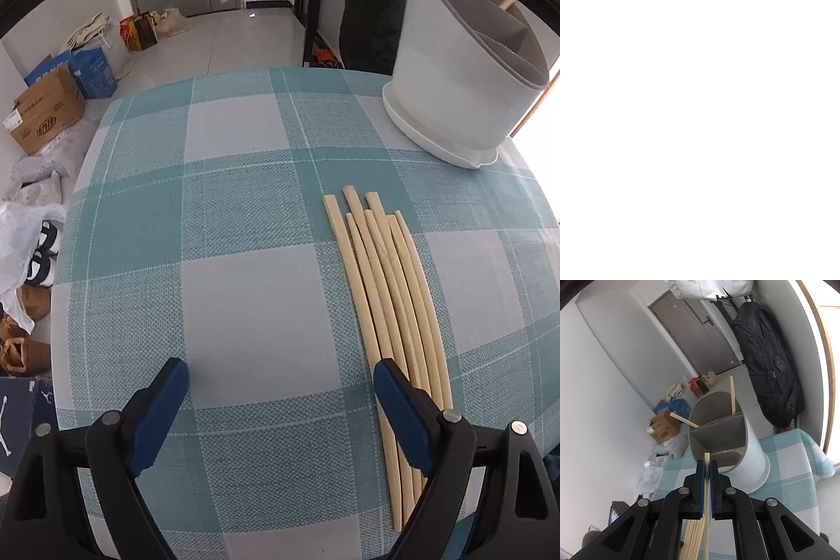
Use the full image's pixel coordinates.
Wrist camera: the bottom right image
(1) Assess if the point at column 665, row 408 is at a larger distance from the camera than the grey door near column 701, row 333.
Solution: no
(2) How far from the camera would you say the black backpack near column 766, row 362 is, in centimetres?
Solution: Looks like 30.0 cm.
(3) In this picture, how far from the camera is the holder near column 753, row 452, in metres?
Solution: About 0.180 m from the camera.
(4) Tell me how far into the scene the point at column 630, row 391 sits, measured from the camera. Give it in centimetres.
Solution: Maybe 123.8 cm.
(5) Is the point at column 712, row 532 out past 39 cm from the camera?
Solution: no
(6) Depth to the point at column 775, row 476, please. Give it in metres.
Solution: 0.213 m from the camera.
